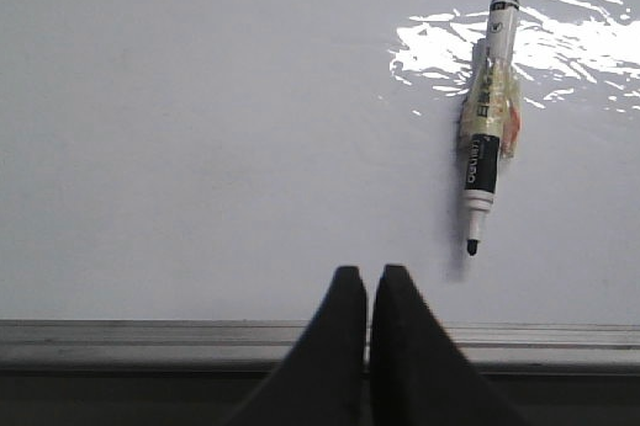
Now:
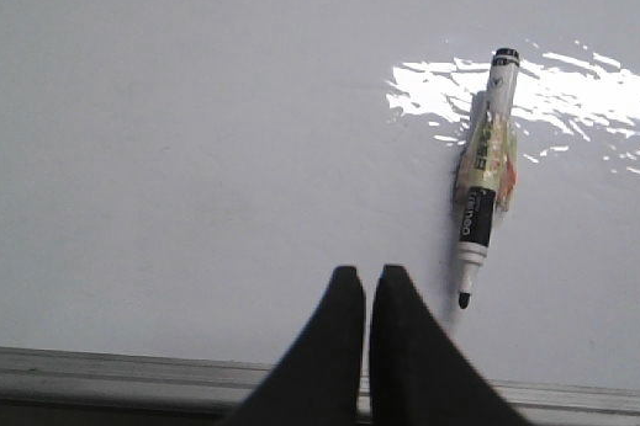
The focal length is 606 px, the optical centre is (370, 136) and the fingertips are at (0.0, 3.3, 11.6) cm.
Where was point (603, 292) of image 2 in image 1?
[614, 231]
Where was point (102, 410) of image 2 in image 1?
[121, 375]
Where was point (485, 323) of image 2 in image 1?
[495, 267]
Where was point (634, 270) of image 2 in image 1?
out of view
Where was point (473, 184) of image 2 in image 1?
[476, 132]
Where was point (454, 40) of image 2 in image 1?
out of view
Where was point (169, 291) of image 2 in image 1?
[178, 255]
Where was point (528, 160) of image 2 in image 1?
[532, 105]
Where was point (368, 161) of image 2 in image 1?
[368, 117]
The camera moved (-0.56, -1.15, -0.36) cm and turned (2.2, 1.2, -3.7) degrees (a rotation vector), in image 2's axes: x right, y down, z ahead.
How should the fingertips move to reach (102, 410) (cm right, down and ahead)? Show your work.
In image 1: (121, 375)
Lens distortion: small
Without the rotation = (121, 375) rotated by (-2.2, -1.2, 3.7) degrees = (86, 387)
Parallax in y = 387 - 410 = -23 px
Pixels from centre = 387 - 136 = 251 px
Depth = (focal length * move down - pixels from centre * move ahead) / parallax = (606 * (-1.15) - 251 * (-0.36)) / (-23) = (-696.9 - (-90.36)) / (-23) = -606.54 / (-23) = 26.4 cm
Right of the camera ≈ -11.5 cm
Down from the camera ≈ 11.8 cm
Offset = (right, down, depth) - fingertips = (-11.5, 11.8, 26.4) - (0.0, 3.3, 11.6) = (-11.5, 8.5, 14.8) cm
If I closed now, would that point be between the fingertips? no
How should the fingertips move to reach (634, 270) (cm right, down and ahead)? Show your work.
In image 1: out of view, so can't triangulate
Estimated depth ≈ 31.2 cm
Right of the camera ≈ 13.4 cm
Down from the camera ≈ 6.8 cm
Offset = (right, down, depth) - fingertips = (13.4, 6.8, 31.2) - (0.0, 3.3, 11.6) = (13.4, 3.5, 19.6) cm
If I closed now, would that point be between the fingertips? no
